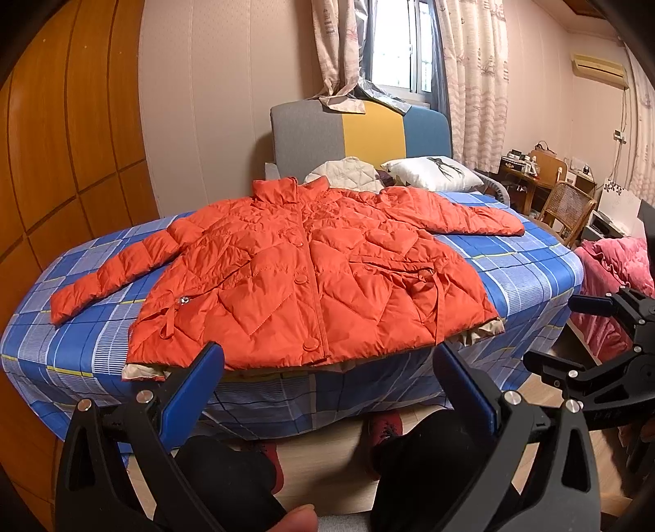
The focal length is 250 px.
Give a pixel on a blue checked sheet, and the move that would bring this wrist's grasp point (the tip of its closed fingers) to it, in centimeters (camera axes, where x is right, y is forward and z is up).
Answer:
[528,269], offset (46.3, 31.2, 4.5)

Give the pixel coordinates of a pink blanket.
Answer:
(614, 261)

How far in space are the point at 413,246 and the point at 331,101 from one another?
122.8 cm

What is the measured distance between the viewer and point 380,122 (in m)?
1.29

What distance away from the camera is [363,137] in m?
1.30

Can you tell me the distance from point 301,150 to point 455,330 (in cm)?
127.8

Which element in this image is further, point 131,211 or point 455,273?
point 131,211

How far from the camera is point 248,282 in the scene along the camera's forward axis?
0.32 m

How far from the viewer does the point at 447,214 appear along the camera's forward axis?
0.58 metres

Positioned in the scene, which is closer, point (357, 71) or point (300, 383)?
point (300, 383)

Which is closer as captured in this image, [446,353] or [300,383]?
[446,353]

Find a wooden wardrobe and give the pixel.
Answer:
(62, 143)

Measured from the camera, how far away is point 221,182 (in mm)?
1593

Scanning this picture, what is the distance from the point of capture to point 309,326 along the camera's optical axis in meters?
0.28

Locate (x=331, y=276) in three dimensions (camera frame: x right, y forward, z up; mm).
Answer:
(6, 337, -3)

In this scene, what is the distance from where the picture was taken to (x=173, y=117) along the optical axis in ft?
4.04

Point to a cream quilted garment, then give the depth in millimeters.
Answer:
[348,171], 1195 millimeters

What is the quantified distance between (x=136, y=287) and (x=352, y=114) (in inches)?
54.06

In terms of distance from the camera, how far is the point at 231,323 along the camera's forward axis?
0.892ft

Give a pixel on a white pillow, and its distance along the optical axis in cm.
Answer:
(430, 171), 110.3 cm

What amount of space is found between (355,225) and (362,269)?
0.14m

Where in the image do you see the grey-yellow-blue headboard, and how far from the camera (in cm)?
(360, 130), 128.3 cm

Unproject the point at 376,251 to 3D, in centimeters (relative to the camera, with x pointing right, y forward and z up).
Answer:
(8.2, 41.3, 3.8)
